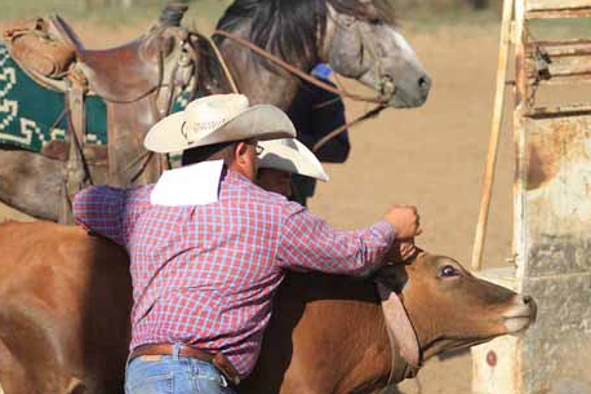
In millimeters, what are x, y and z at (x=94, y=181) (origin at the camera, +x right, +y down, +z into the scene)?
(-978, -75, 12498)

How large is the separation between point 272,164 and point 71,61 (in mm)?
4668

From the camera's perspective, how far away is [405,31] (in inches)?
1353

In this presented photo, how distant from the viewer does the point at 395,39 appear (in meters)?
13.9

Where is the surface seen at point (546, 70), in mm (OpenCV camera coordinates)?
(1047, -527, 10675)

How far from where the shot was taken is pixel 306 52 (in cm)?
1366

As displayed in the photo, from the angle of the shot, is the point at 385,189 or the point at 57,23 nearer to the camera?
the point at 57,23

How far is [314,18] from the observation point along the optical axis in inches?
535

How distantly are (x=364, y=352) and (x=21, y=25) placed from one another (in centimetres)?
536

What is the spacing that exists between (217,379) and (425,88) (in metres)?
7.31

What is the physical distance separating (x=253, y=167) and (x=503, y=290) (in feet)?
3.77

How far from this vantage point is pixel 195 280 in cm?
691

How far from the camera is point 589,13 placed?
37.1 ft

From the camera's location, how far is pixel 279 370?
7459 mm

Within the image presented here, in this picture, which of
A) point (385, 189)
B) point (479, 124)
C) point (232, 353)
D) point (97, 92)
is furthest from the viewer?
point (479, 124)

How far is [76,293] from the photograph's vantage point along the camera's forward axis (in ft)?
24.6

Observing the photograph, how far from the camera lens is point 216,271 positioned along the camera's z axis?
22.7ft

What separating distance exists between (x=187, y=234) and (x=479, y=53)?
2597 centimetres

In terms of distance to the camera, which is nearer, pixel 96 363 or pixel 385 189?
pixel 96 363

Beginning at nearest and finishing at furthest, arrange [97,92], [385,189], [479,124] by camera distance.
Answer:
[97,92] < [385,189] < [479,124]

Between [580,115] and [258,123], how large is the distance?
3.95 metres

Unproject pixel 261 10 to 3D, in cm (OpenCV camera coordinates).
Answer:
(-18, -98, 1354)

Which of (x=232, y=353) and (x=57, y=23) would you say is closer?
(x=232, y=353)
